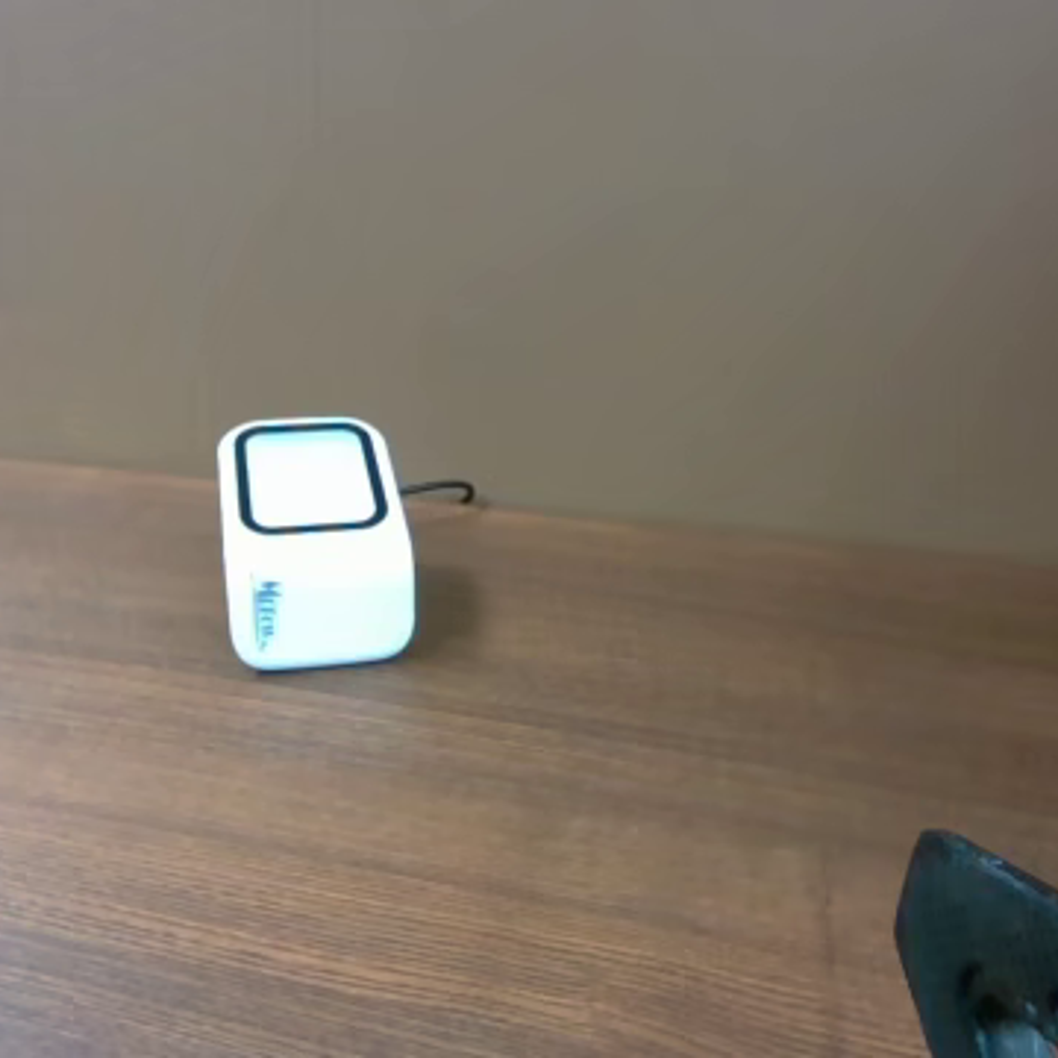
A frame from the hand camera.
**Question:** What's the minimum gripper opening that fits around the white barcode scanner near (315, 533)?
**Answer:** 3.5 inches.

